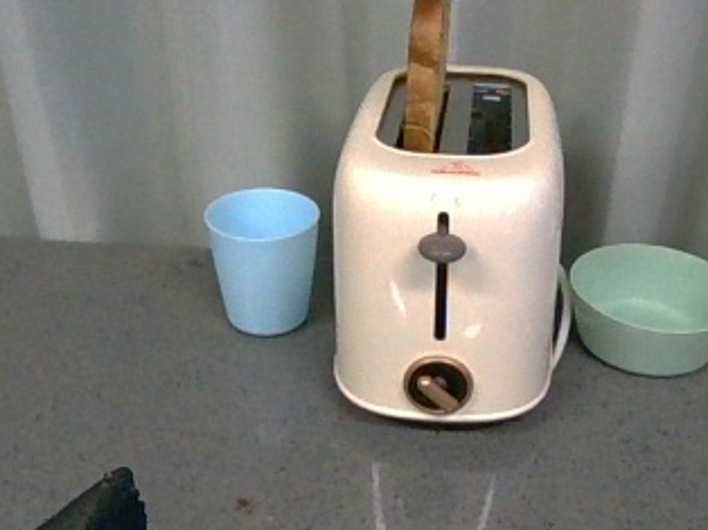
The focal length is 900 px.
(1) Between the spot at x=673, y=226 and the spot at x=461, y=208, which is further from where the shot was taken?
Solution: The spot at x=673, y=226
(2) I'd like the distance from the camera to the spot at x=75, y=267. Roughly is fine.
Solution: 743 millimetres
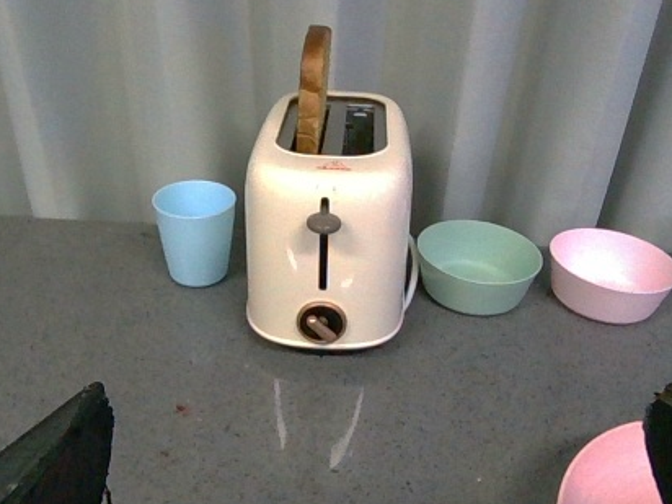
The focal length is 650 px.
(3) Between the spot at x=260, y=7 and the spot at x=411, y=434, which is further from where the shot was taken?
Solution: The spot at x=260, y=7
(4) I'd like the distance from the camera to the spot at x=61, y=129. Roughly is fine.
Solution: 695 millimetres
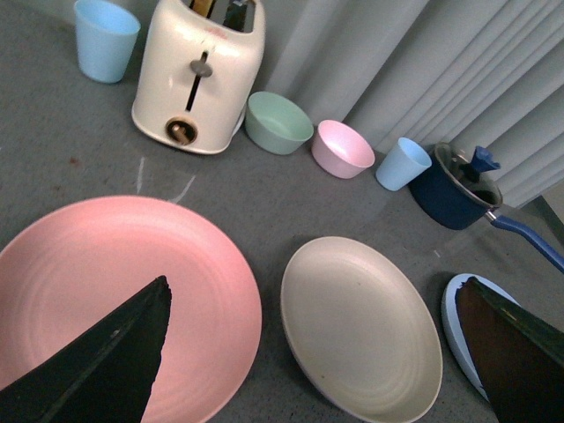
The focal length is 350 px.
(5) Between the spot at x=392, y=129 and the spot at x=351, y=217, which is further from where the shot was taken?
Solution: The spot at x=392, y=129
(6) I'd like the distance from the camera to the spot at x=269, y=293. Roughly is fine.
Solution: 403 millimetres
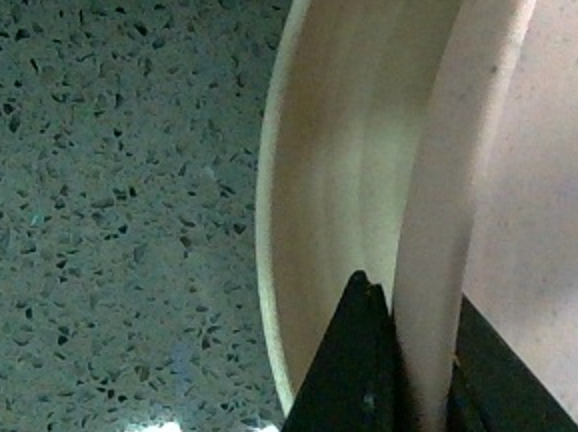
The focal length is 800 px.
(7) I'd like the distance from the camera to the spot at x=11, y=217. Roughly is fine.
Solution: 148 millimetres
